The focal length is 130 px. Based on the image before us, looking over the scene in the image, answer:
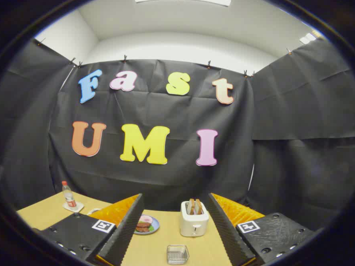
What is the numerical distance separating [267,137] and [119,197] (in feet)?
3.984

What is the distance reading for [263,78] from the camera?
0.790 m

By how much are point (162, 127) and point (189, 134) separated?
20.1 cm

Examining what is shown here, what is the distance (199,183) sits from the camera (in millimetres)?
885

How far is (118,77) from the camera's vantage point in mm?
942

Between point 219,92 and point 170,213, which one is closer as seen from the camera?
point 170,213

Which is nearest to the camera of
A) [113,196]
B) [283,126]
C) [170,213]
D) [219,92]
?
[283,126]

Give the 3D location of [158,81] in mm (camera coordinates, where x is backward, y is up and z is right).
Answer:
(-967, 483, -157)

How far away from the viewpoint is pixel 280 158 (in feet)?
1.988

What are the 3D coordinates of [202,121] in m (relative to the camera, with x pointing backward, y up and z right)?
(-0.955, 0.104, 0.185)

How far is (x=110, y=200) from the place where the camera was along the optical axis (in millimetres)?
784

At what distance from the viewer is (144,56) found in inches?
39.08

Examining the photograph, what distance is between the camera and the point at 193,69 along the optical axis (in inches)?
39.65

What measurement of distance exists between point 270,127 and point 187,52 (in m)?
1.068

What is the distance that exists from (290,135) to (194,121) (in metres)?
0.688

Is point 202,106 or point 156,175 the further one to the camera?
point 202,106

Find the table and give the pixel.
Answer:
(45, 215)

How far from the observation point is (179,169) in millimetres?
886
